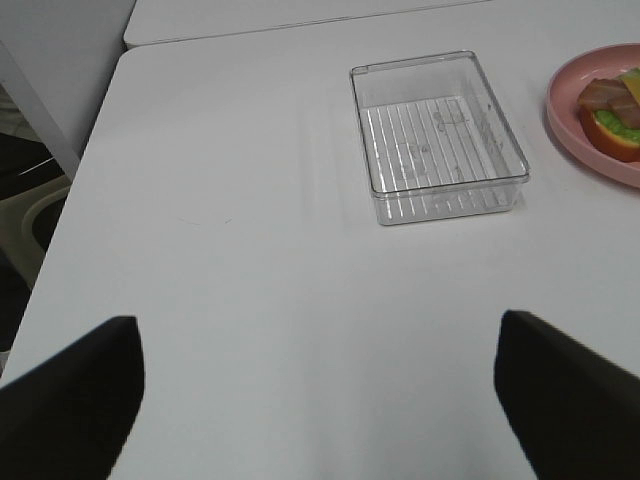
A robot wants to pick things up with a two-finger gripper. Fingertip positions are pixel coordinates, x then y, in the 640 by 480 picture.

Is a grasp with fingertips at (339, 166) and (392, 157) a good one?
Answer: Yes

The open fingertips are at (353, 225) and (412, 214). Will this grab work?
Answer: No

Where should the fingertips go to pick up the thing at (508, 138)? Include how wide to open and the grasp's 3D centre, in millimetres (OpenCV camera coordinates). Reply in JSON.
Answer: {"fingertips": [[350, 153], [377, 150]], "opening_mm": 28, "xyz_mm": [46, -67, 498]}

